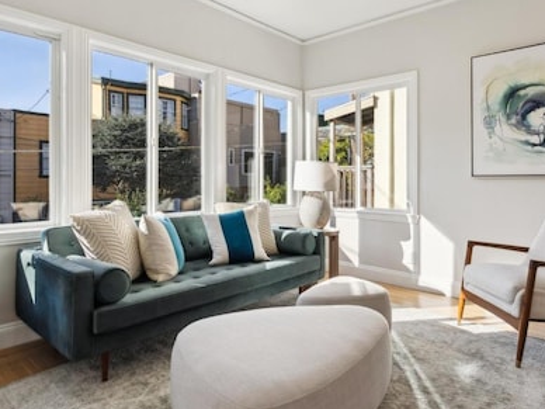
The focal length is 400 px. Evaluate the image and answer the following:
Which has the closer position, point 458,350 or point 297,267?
point 458,350

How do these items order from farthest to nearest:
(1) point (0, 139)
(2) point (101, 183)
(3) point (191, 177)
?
(3) point (191, 177)
(2) point (101, 183)
(1) point (0, 139)

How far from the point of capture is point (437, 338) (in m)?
2.88

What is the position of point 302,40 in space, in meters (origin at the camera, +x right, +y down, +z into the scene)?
(0.35, -2.00, 4.73)

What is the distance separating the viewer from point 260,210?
355cm

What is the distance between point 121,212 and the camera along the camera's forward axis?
273cm

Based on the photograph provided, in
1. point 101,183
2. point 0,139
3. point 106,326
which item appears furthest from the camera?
point 101,183

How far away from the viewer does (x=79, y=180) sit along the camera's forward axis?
9.24 ft

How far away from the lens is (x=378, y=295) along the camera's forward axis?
97.7 inches

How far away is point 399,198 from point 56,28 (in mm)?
3470

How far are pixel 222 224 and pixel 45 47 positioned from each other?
6.13 ft

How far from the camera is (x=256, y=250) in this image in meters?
3.27

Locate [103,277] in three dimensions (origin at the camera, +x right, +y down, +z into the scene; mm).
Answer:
(-894, 379, 2064)

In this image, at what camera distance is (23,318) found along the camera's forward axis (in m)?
2.47

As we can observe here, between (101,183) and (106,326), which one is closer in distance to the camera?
(106,326)

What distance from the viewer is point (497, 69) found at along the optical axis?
349cm

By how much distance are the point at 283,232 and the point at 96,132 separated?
1.79 m

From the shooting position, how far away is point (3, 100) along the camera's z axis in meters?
2.52

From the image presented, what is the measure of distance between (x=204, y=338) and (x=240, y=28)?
3.34m

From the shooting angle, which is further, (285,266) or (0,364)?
(285,266)

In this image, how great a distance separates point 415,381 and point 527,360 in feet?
2.66

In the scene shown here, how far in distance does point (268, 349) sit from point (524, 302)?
169cm

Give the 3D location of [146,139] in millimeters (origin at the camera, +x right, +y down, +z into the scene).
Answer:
(-1105, -567, 3367)
